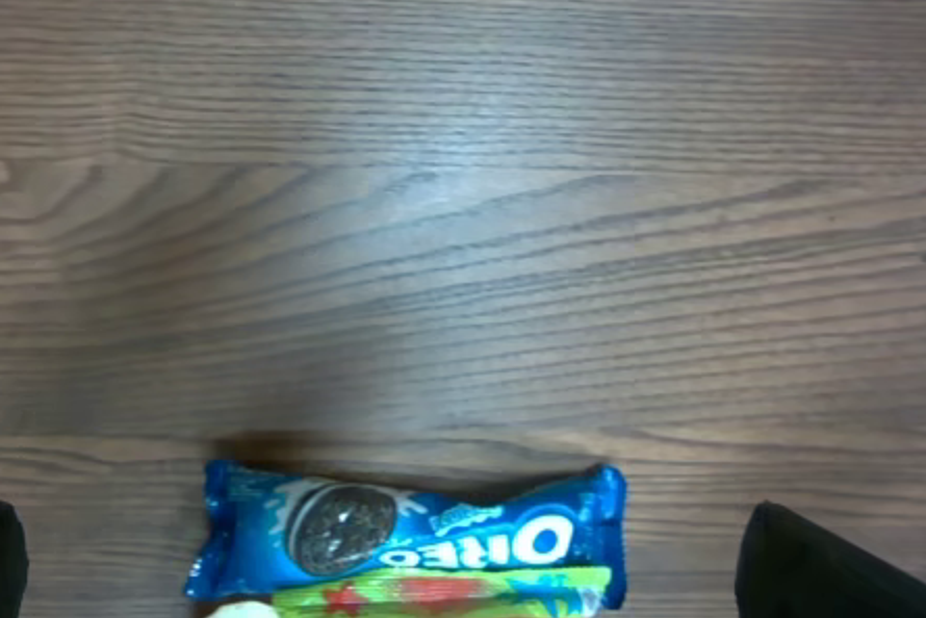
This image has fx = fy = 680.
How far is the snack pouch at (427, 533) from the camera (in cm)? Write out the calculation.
Actual size ≈ 18.2 cm
Edges: (214, 530), (621, 537)
Apparent size = √((621 − 214)² + (537 − 530)²) = 407 px
Depth = focal length × actual size ÷ apparent size = 680 × 18.2 ÷ 407 = 30.4 cm
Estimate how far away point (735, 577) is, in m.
0.09
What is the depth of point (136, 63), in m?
0.29
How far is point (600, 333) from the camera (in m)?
0.32
